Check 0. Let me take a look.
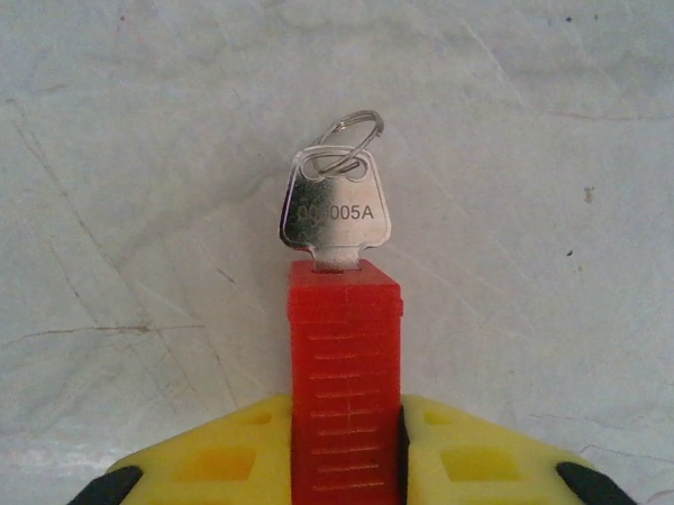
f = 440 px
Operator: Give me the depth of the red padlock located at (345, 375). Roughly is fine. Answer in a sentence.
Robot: The depth at the red padlock located at (345, 375) is 3 in.
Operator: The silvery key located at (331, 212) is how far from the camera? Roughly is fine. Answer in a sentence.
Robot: The z-distance from the camera to the silvery key located at (331, 212) is 4 in.
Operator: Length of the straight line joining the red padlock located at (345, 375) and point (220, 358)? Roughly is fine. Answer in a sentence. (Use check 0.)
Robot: The estimated distance from point (220, 358) to the red padlock located at (345, 375) is 2 in.
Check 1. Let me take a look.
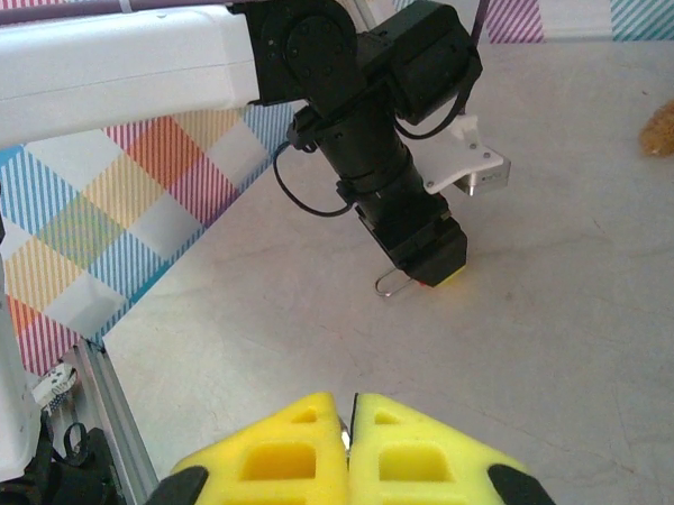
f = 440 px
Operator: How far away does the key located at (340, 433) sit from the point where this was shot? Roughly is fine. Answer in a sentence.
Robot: From the lens, the key located at (340, 433) is about 3 in away.
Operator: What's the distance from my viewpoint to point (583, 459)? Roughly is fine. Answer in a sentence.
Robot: From the lens, point (583, 459) is about 11 in away.
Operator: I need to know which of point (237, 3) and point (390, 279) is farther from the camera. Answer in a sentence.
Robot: Of point (237, 3) and point (390, 279), the camera is farther from point (390, 279).
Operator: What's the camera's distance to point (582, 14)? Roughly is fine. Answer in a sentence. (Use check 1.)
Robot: Point (582, 14) has a depth from the camera of 21 in.
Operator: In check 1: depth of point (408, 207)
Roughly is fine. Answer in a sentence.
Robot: The camera is separated from point (408, 207) by 14 in.
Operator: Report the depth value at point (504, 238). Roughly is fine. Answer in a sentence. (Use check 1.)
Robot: Point (504, 238) appears at a camera distance of 17 in.
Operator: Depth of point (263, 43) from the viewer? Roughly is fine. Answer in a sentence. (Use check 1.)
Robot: Point (263, 43) is at a depth of 10 in.
